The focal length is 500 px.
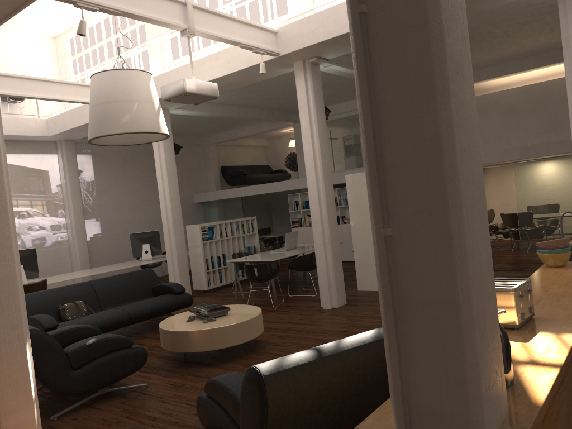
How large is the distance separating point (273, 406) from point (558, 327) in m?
2.02

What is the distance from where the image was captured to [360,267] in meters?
11.4

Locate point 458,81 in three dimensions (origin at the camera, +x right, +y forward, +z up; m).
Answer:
(0.72, 2.05, 0.55)

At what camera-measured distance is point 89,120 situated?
835cm

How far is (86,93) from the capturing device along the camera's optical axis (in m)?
11.4

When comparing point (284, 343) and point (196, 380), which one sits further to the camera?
point (284, 343)

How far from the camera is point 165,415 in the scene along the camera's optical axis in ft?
18.3

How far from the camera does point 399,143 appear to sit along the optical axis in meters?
2.07

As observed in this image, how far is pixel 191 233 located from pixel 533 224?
9.09 meters

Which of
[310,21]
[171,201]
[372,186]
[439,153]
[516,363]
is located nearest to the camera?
[439,153]

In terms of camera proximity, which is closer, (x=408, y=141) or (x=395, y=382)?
(x=408, y=141)

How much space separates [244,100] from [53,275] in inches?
317

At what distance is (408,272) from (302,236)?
1551 cm

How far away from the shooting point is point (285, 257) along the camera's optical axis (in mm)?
11753

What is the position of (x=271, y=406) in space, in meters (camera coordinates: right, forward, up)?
(-0.10, 3.36, -1.31)

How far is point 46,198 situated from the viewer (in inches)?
608

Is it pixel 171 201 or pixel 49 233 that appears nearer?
pixel 171 201

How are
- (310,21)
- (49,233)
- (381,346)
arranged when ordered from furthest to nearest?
1. (49,233)
2. (310,21)
3. (381,346)

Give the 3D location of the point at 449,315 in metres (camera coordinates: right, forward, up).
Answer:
(0.66, 2.00, -0.41)

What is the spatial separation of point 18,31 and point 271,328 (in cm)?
1264

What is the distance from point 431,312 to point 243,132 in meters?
17.9

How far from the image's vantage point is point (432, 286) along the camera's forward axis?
2035 millimetres

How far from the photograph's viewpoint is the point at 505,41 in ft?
37.3
